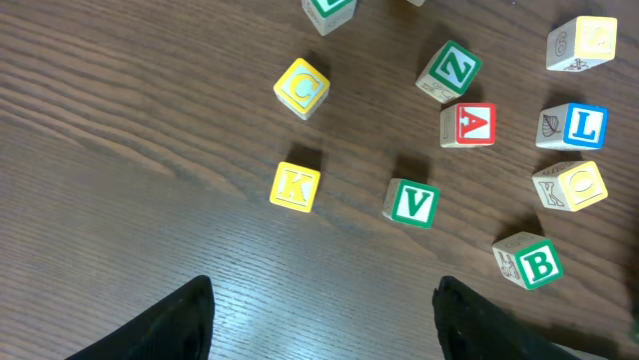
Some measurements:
Q1. Does the red-faced cube at column 469, row 119 lie closer than 41 centimetres to the tips of the claw?
A1. yes

Q2. Tell me how much farther the gripper must advance to line up with the yellow-faced cube at column 303, row 85.
A2. 16.1 centimetres

Q3. Can you confirm the jaws are lined up with the yellow-faced cube at column 303, row 85 to within 5 centimetres?
A3. yes

